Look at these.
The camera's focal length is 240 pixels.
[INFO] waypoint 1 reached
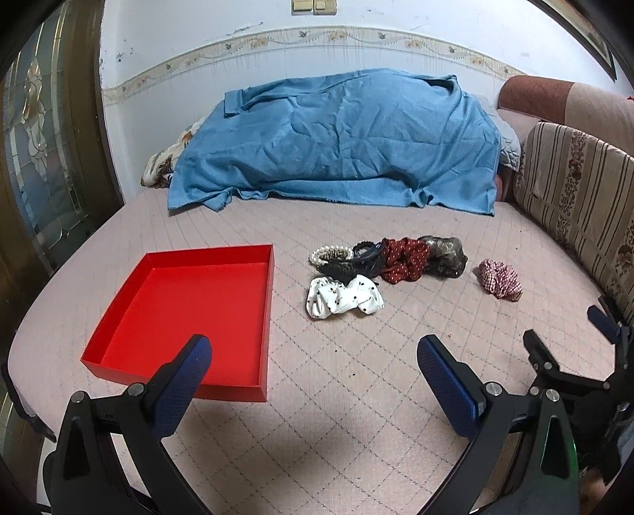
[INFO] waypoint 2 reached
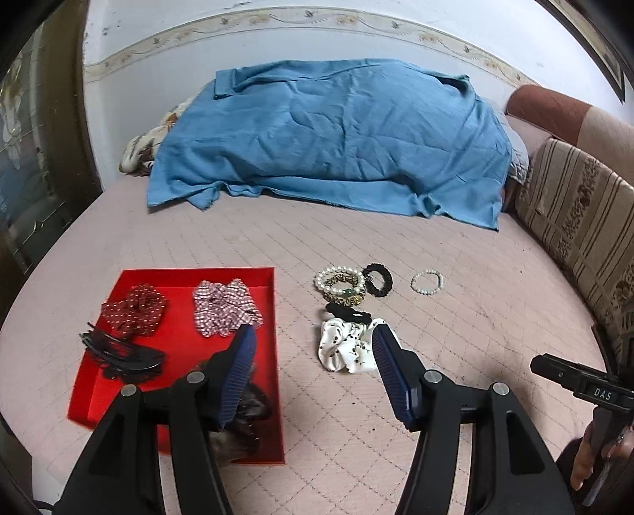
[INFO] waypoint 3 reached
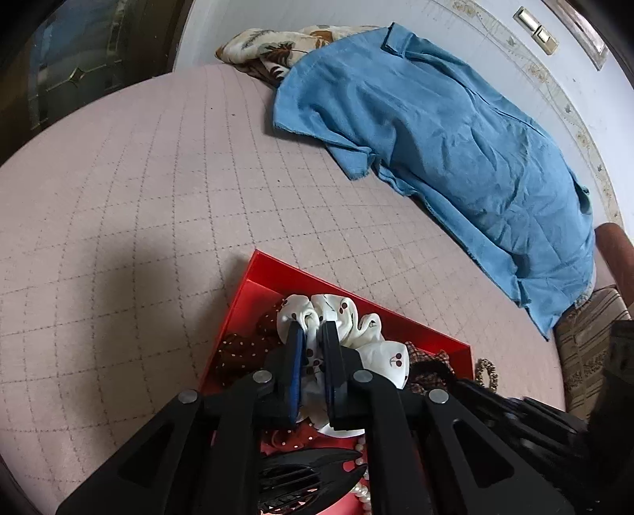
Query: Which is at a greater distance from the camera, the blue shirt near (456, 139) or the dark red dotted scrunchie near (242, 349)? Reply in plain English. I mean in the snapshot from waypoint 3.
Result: The farther one is the blue shirt.
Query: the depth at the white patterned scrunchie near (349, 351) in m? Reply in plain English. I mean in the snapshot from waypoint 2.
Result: Close to 0.226m.
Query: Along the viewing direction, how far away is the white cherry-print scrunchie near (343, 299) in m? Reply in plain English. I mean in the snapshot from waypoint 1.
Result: Depth: 0.266m.
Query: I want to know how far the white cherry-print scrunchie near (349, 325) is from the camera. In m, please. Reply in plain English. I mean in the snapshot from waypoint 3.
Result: Somewhere near 0.126m.
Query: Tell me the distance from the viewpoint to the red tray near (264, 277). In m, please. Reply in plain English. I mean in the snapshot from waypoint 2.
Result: It's about 0.321m away.
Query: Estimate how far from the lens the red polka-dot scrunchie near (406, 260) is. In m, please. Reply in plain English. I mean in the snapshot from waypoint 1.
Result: Roughly 0.332m.
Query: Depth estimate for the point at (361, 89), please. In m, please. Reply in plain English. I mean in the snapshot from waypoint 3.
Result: 0.338m.
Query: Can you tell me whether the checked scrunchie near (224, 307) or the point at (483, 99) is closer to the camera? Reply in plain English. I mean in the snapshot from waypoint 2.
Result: The checked scrunchie near (224, 307) is closest.
